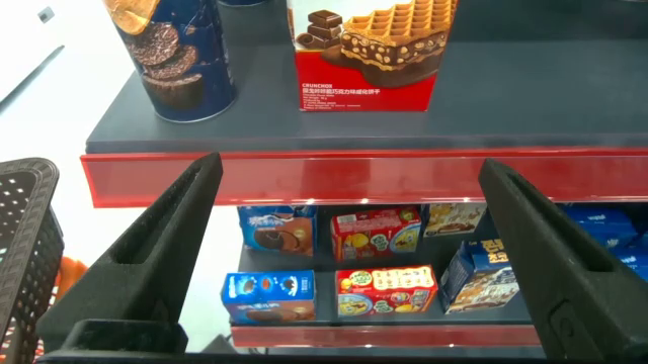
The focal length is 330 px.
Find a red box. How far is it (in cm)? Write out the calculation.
Location: (381, 289)
Edges: (337, 293), (436, 287)
Size in the image = √((436 − 337)² + (293 − 287)²) = 99 px
Physical size ≈ 15.1 cm
Distance from the camera = focal length × physical size / size in the image = 330 × 15.1 / 99 = 50.3 cm
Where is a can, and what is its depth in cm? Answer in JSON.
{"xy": [169, 29], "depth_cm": 20.3}
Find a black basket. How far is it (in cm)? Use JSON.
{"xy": [30, 232], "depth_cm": 26.2}
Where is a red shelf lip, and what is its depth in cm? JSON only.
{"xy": [421, 335], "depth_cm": 55.1}
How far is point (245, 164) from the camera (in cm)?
23.7
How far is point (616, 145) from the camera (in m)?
0.234
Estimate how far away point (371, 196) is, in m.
0.246
